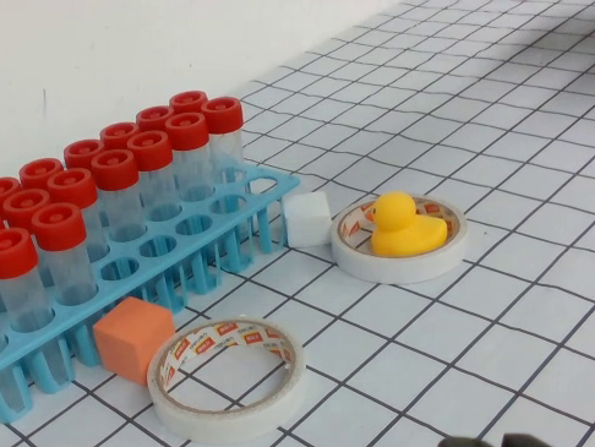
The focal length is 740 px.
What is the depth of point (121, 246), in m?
0.49
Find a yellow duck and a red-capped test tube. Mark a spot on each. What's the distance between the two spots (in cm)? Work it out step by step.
Yellow duck: at (405, 233), depth ~ 50.3 cm
Red-capped test tube: at (60, 229), depth ~ 41.6 cm
Gap in the image plane ~ 21.6 cm
Depth gap = 50.3 - 41.6 = 8.7 cm
Distance = sqrt(gap in the image plane**2 + depth gap**2) = sqrt(21.6**2 + 8.7**2) = 23.3 cm
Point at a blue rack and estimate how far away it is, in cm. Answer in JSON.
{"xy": [180, 257], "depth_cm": 47.6}
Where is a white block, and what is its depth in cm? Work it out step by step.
Pixel: (307, 213)
Edges: (304, 193), (311, 246)
Span in the image = sqrt((311 - 304)**2 + (246 - 193)**2) = 53 px
True span ~ 4.0 cm
Distance from the camera = focal length * true span / span in the image = 740 * 4.0 / 53 = 55.8 cm
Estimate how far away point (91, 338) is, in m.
0.47
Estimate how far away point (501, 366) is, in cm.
42.0
